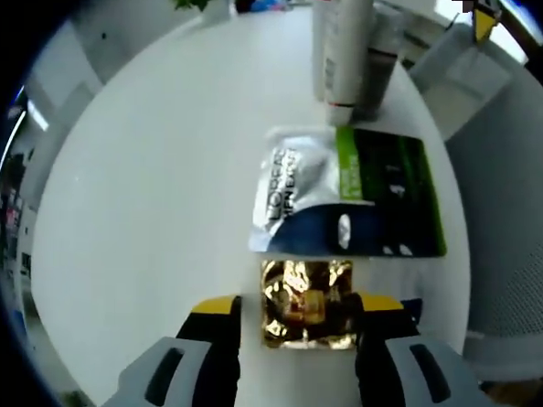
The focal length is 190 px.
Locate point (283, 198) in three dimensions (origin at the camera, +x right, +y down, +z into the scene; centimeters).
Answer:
(0.9, -0.3, 14.7)

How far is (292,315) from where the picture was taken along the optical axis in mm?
114

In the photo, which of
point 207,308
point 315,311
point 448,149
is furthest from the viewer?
point 448,149

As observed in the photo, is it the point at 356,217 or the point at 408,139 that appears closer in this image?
the point at 356,217

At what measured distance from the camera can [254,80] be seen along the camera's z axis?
224mm

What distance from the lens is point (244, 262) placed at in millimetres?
134

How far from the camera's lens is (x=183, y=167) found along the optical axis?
179mm

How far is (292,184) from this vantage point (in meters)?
0.15

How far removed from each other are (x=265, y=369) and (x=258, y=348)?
19 mm

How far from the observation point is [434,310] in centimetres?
9.2

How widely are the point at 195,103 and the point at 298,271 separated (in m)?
0.24

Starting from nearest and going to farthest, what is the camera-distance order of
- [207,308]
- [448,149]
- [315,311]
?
[207,308] < [315,311] < [448,149]

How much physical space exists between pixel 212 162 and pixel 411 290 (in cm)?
20.0

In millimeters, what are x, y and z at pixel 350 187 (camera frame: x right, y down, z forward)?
(60, -13, 140)

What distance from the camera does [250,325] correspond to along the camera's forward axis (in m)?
0.12

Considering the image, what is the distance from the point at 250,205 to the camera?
0.496 ft

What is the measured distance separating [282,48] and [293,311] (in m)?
0.38

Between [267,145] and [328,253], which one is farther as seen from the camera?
[267,145]

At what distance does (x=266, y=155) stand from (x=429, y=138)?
178 mm

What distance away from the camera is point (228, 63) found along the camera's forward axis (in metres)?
0.27

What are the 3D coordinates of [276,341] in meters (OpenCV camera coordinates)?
(0.001, 0.094, 0.109)

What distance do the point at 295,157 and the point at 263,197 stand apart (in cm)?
4.3
